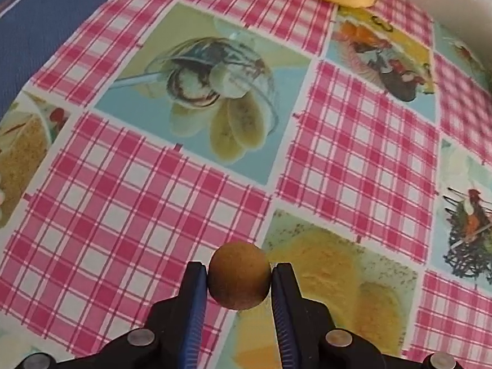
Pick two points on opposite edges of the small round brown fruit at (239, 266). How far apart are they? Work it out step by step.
Physical size: about 2.4 cm
Opposite edges: (237, 311), (241, 241)
Apparent size = sqrt((241 - 237)^2 + (311 - 241)^2) = 70 px
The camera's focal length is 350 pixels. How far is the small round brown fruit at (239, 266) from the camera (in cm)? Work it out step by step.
Depth = focal length * physical size / apparent size = 350 * 2.4 / 70 = 12.0 cm
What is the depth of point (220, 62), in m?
0.232
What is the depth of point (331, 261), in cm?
19.8
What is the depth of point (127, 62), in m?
0.214
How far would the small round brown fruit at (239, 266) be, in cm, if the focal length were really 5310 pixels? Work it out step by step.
Depth = focal length * physical size / apparent size = 5310 * 2.4 / 70 = 182.1 cm
